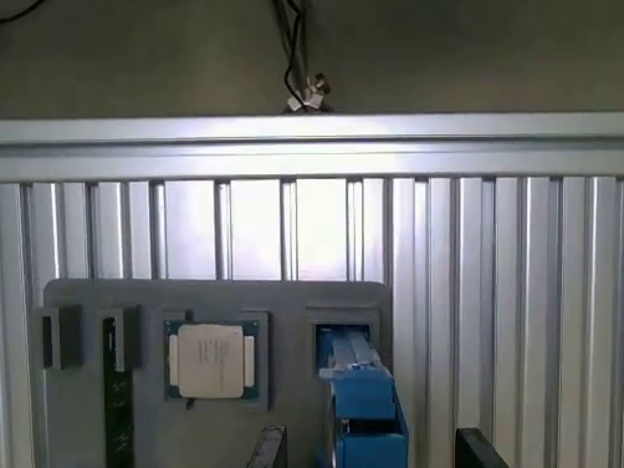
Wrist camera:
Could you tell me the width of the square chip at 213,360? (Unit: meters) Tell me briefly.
To grasp the square chip at 213,360, the gripper must open about 0.050 m.
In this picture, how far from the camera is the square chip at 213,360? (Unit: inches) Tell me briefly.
In this image, the depth of the square chip at 213,360 is roughly 10.8 in.
